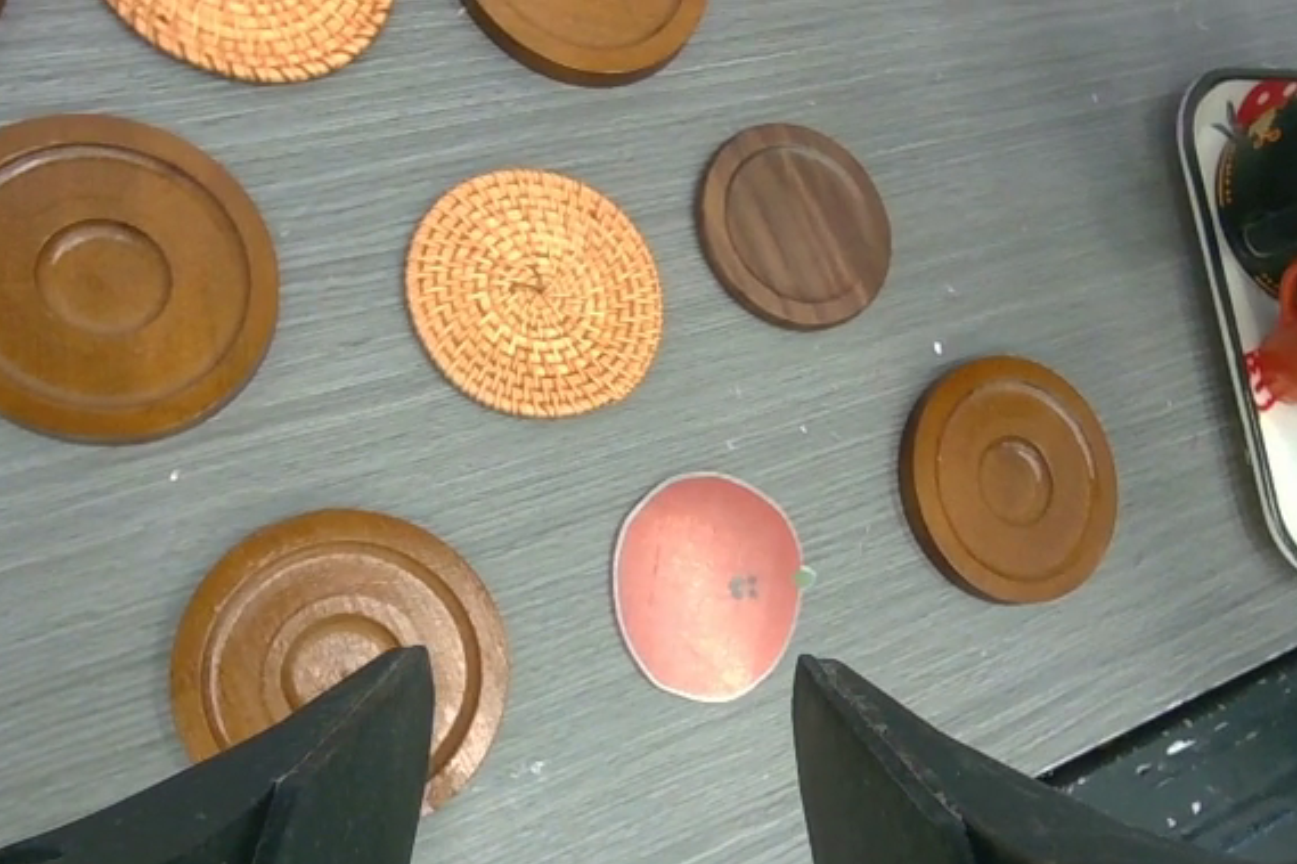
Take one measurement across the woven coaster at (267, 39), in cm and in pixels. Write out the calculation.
Actual size ≈ 7.8 cm
Opposite edges: (144, 38), (372, 38)
Apparent size = 372 - 144 = 228 px
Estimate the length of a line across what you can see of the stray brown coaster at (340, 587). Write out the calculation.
Actual size ≈ 10.7 cm
Opposite edges: (186, 613), (506, 685)
Apparent size = sqrt((506 - 186)^2 + (685 - 613)^2) = 328 px
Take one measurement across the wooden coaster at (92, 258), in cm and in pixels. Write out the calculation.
Actual size ≈ 10.8 cm
Opposite edges: (91, 117), (91, 441)
Apparent size = 441 - 117 = 324 px
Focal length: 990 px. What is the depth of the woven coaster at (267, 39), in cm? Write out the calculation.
Depth = focal length * actual size / apparent size = 990 * 7.8 / 228 = 33.9 cm
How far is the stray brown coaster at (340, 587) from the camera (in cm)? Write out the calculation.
Depth = focal length * actual size / apparent size = 990 * 10.7 / 328 = 32.3 cm
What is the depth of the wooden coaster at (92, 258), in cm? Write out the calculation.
Depth = focal length * actual size / apparent size = 990 * 10.8 / 324 = 33.0 cm
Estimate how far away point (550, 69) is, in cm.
38.4
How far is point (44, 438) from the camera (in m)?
0.314
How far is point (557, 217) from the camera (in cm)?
37.7
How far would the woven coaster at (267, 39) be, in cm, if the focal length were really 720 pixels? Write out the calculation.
Depth = focal length * actual size / apparent size = 720 * 7.8 / 228 = 24.6 cm
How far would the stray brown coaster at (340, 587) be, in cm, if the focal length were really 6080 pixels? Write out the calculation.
Depth = focal length * actual size / apparent size = 6080 * 10.7 / 328 = 198.3 cm
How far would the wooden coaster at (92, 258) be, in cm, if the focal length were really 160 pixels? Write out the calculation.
Depth = focal length * actual size / apparent size = 160 * 10.8 / 324 = 5.3 cm
